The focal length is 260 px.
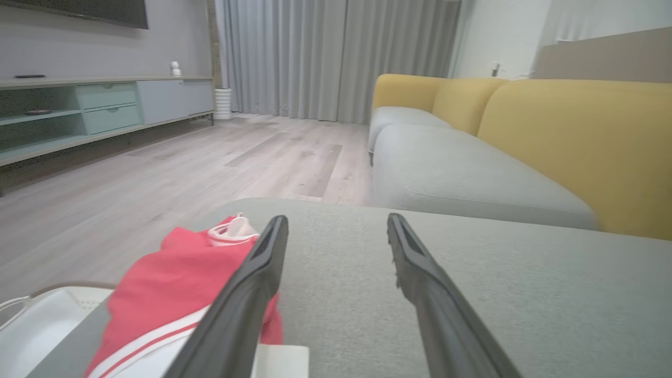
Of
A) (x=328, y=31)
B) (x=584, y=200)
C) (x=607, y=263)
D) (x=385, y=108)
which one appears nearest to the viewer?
(x=607, y=263)

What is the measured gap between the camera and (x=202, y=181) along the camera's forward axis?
146.4cm

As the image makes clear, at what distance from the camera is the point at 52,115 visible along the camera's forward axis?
131.0 cm

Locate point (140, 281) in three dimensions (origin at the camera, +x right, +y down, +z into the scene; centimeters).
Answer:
(-18.1, 7.5, 23.2)

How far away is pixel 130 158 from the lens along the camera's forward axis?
5.614 feet

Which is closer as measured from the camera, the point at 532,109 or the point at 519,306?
the point at 519,306

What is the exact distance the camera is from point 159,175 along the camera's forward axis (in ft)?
4.932

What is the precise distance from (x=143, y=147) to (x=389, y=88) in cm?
237.0

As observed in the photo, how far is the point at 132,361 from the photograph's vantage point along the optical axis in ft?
0.577

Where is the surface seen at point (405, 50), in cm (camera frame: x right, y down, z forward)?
(92.3, -197.9, 334.5)

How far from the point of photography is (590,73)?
114.7cm

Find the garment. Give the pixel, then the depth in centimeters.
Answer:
(174, 283), 22.3 centimeters

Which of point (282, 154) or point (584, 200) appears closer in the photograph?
point (584, 200)

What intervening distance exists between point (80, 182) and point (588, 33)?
302.5 centimetres

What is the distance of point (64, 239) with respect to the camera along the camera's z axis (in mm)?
905

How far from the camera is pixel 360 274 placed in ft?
1.025

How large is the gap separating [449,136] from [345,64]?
8.908ft

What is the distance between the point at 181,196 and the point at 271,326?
1280mm
